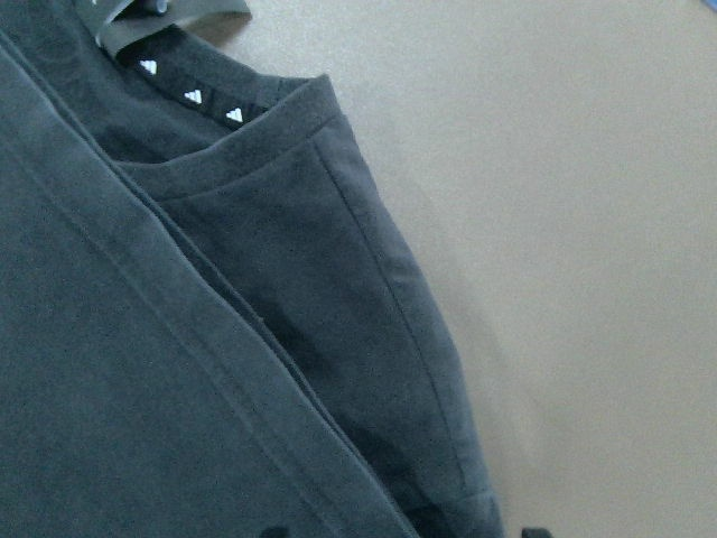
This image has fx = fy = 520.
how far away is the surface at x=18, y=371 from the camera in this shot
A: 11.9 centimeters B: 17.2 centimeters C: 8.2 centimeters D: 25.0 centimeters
B
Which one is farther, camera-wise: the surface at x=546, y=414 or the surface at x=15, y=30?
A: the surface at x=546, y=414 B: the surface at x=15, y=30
B
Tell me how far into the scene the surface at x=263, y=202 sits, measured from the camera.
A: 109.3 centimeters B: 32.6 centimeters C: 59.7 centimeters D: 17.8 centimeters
D
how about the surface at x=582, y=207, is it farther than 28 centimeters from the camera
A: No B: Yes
A
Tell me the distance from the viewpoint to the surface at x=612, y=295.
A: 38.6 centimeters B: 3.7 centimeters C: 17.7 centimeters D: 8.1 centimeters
C
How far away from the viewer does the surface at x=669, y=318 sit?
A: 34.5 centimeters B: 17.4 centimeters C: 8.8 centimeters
B
